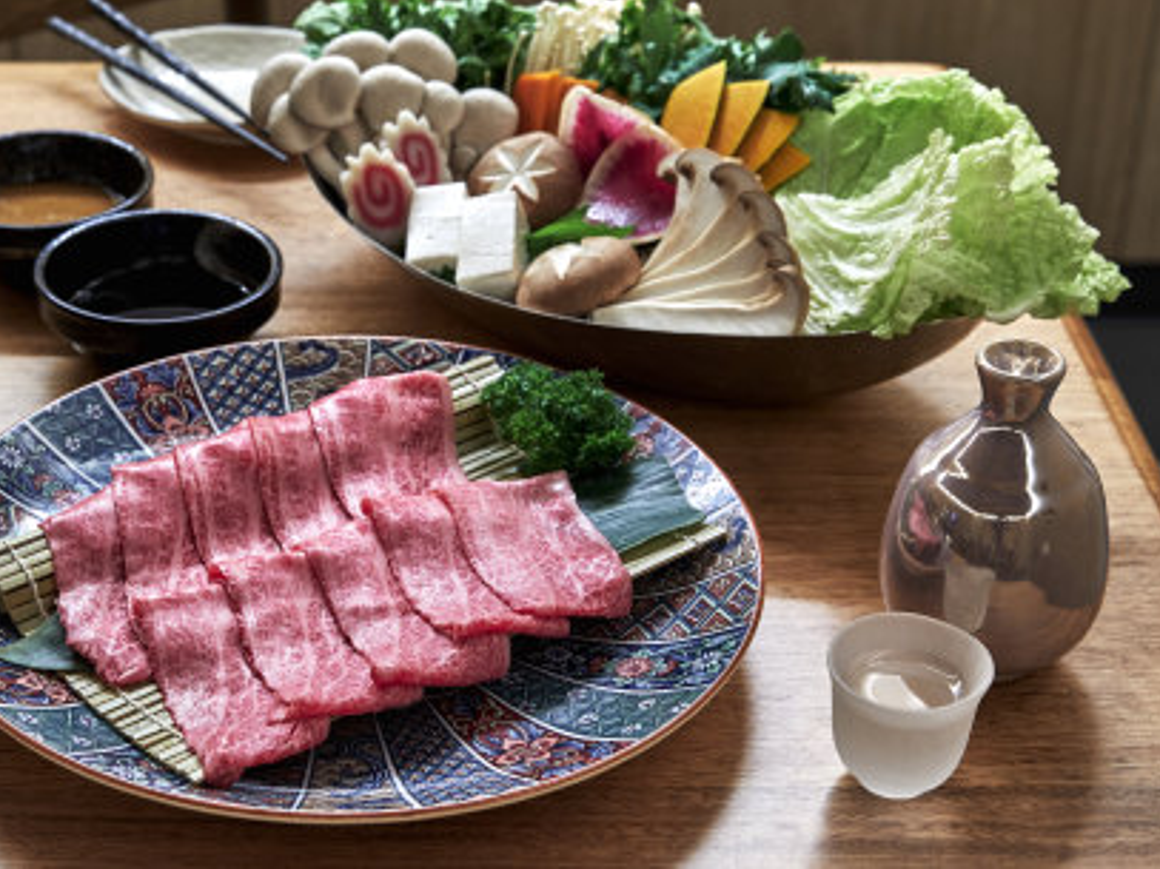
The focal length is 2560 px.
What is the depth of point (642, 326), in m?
1.050
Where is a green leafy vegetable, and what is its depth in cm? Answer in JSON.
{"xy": [936, 212], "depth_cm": 103.6}
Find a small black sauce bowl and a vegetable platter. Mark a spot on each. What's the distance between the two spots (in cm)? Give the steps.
Small black sauce bowl: at (158, 283), depth ≈ 114.1 cm
Vegetable platter: at (679, 183), depth ≈ 107.3 cm
Difference in the image plane ≈ 22.8 cm
Depth difference = 114.1 - 107.3 = 6.8 cm
Distance = √(difference in the image plane² + depth difference²) = √(22.8² + 6.8²) = 23.8 cm
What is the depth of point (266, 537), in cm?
96.3
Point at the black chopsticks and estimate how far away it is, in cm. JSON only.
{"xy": [161, 84], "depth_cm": 128.4}
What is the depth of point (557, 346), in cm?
106.1
